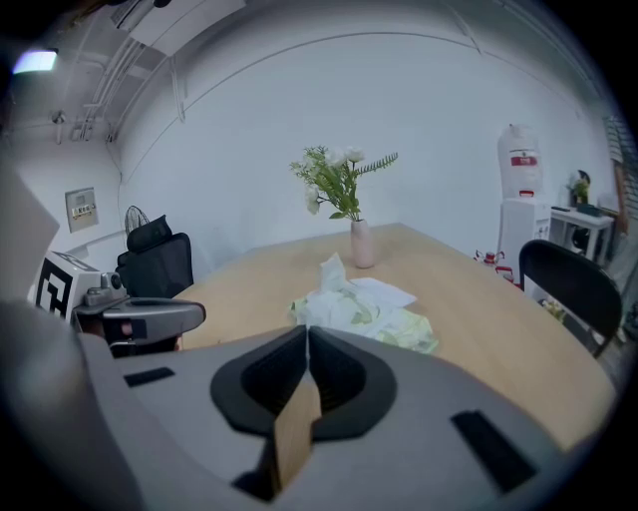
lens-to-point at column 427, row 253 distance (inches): 15
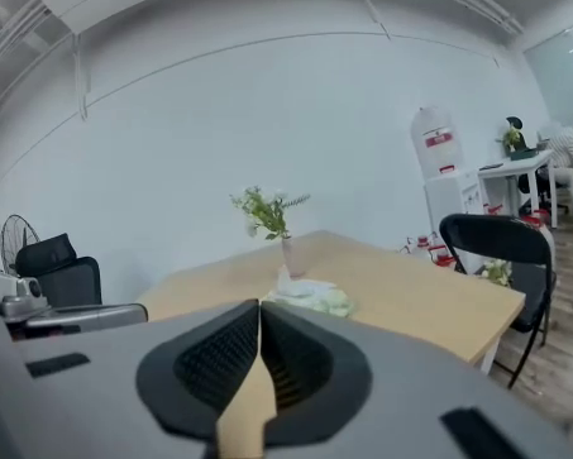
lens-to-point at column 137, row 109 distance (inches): 35
